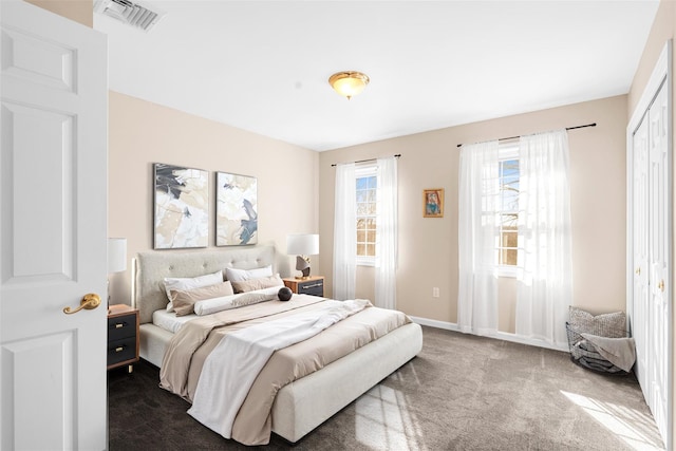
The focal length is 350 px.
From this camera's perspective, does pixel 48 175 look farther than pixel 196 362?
No

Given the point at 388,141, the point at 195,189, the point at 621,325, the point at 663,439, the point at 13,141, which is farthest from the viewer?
the point at 388,141

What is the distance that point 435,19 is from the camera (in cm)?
230

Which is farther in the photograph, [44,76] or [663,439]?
[663,439]

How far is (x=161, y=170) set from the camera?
3.80m

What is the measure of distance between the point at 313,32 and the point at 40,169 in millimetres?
1844

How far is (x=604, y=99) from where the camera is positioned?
357cm

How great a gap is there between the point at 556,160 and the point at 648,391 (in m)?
2.28

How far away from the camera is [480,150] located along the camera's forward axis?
428 centimetres

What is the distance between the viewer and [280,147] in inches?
209

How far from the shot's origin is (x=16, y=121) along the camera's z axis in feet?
4.48

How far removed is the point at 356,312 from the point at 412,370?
0.75 meters

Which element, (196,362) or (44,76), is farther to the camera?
(196,362)

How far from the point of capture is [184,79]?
10.5 feet

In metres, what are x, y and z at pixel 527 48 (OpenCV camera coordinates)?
(1.45, -1.36, 2.65)

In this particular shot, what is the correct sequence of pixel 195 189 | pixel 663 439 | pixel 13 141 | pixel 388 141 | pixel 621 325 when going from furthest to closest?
1. pixel 388 141
2. pixel 195 189
3. pixel 621 325
4. pixel 663 439
5. pixel 13 141

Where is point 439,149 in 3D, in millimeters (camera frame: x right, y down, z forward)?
(1365, -1019, 4652)

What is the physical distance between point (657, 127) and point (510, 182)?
197cm

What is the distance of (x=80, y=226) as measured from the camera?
59.8 inches

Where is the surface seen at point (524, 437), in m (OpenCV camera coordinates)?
(1.20, 1.37, 2.24)

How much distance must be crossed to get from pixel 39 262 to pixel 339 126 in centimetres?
373

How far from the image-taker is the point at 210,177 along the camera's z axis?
4.32 metres

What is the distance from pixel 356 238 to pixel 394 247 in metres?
0.76
